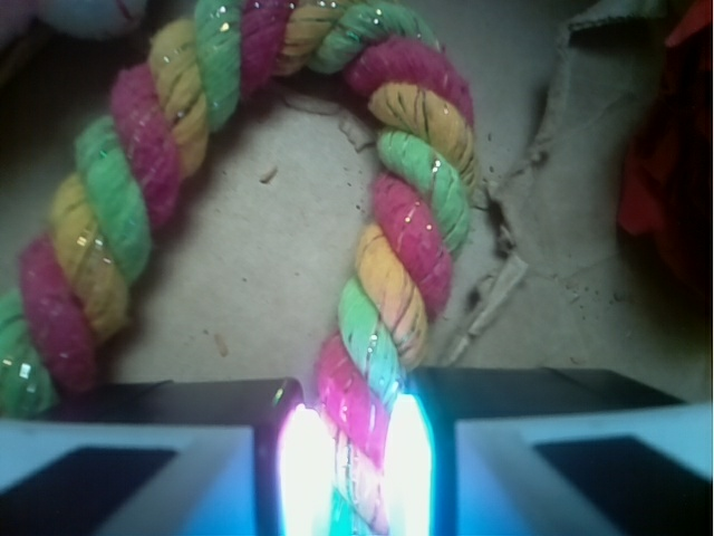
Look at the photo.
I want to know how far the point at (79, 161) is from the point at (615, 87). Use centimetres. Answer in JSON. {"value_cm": 10.1}
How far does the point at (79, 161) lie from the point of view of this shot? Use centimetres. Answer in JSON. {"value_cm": 5.4}
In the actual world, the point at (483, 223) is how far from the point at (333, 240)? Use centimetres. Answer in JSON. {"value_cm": 2.9}
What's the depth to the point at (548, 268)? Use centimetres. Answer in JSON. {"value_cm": 7.0}
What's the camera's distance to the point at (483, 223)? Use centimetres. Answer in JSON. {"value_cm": 6.9}
